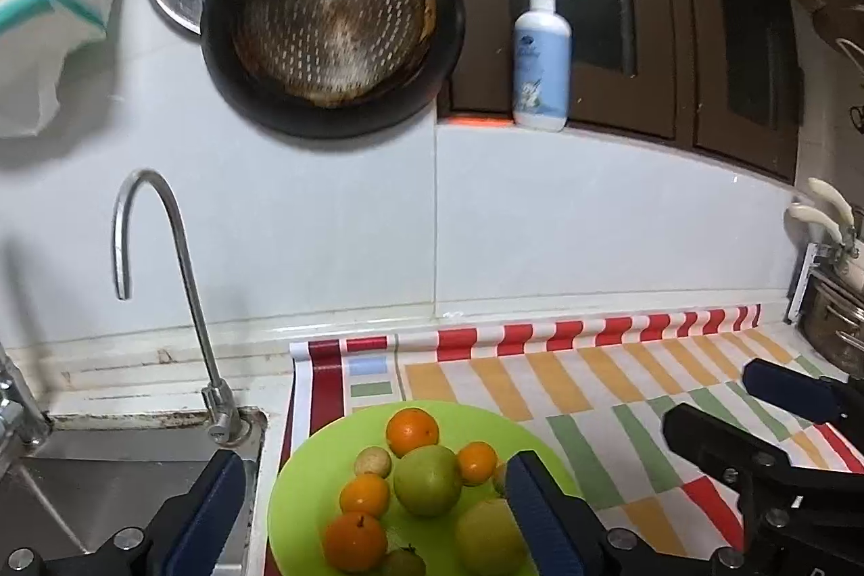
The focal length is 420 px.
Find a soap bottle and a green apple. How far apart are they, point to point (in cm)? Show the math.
Soap bottle: pixel (543, 34), depth ~ 30.0 cm
Green apple: pixel (426, 480), depth ~ 25.7 cm
Difference in the image plane ~ 41.7 cm
Depth difference = 30.0 - 25.7 = 4.3 cm
Distance = sqrt(difference in the image plane**2 + depth difference**2) = sqrt(41.7**2 + 4.3**2) = 41.9 cm
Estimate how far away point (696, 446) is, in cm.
10.6
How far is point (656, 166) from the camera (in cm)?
37.1
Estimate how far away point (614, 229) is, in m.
0.411
